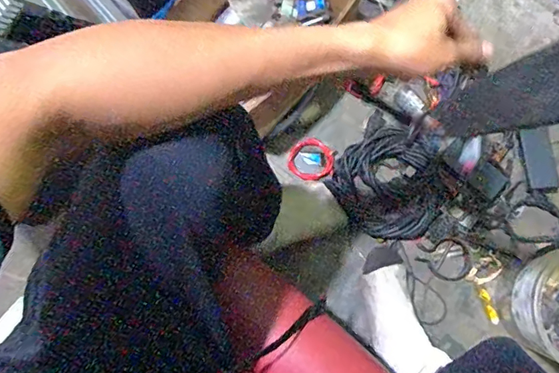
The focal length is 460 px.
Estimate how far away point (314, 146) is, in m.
0.82
